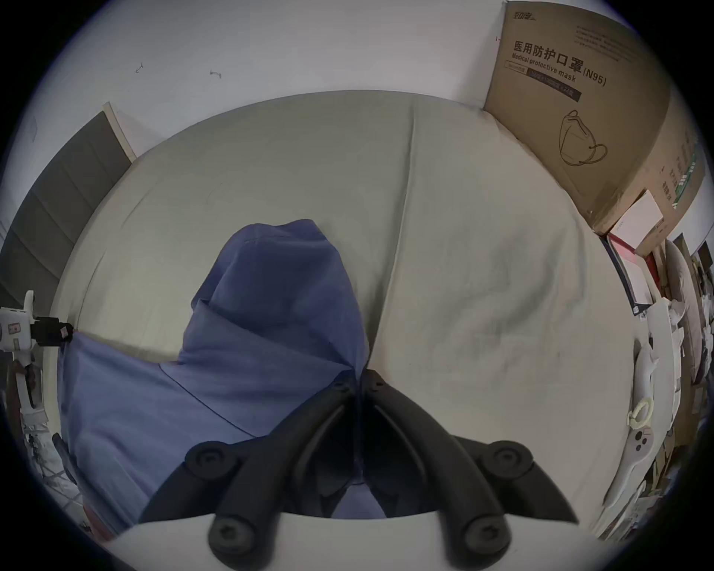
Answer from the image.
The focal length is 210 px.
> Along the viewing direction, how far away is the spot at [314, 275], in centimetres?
around 15.4 cm
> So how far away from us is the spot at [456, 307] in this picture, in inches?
around 5.8 in
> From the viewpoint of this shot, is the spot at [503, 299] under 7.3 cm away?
no
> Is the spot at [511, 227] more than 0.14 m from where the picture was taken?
yes
